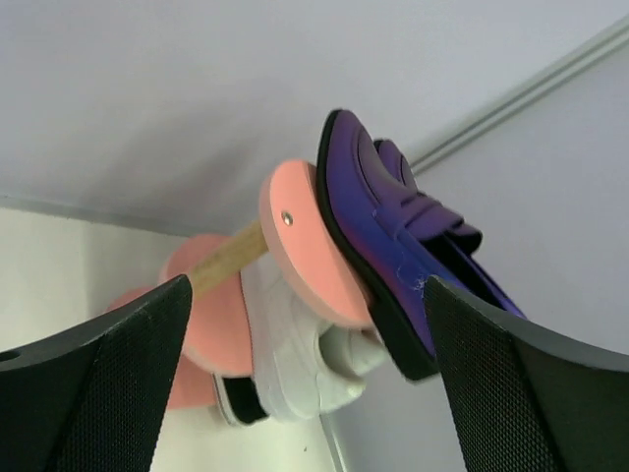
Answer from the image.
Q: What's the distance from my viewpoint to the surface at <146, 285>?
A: 608 mm or so.
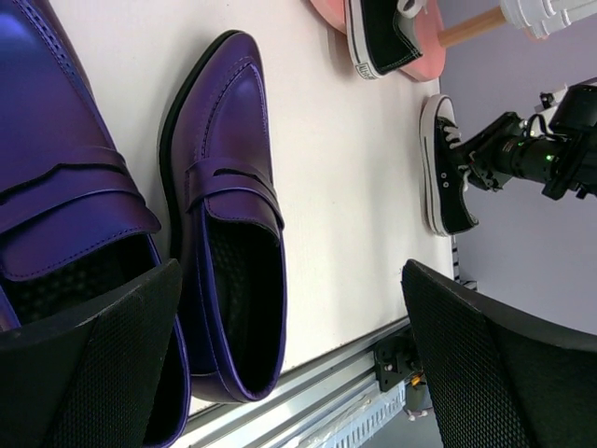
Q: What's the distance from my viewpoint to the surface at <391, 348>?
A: 518 mm or so.
